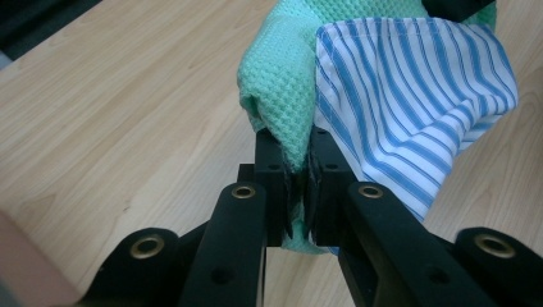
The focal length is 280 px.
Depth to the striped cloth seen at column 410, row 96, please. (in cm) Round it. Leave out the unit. 12
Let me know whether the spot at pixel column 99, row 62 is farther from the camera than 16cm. yes
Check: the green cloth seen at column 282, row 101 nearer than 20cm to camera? yes
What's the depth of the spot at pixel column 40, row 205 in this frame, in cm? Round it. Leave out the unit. 24
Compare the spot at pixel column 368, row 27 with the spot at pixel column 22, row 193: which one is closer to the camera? spot at pixel column 368, row 27
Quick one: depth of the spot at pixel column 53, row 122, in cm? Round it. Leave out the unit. 28
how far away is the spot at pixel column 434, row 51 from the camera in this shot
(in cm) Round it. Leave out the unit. 12
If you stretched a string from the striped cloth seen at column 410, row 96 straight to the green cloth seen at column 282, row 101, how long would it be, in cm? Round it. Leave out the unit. 6
